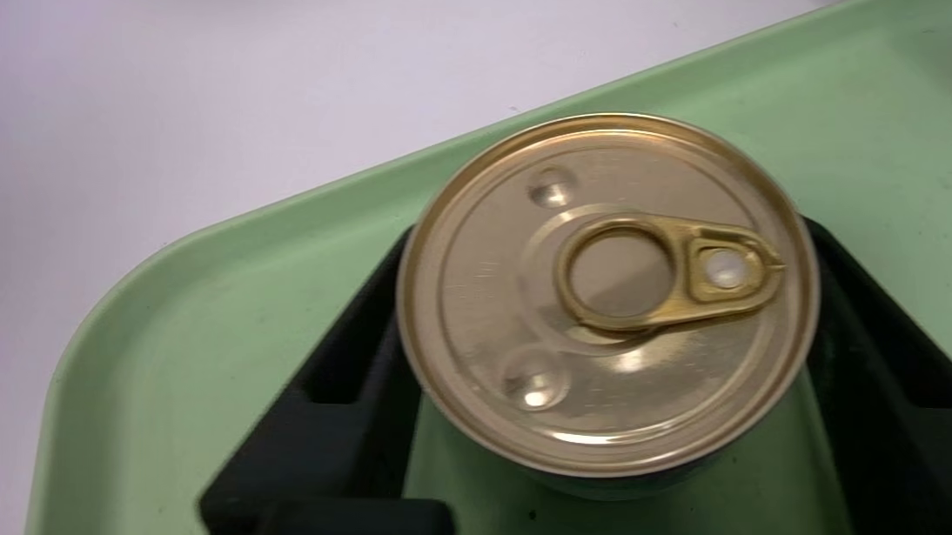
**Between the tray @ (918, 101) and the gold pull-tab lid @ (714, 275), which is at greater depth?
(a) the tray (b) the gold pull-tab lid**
(a)

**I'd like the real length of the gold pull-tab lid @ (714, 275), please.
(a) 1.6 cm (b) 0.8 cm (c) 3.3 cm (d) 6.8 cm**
(c)

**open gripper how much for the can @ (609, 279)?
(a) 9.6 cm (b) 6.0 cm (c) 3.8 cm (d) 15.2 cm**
(b)

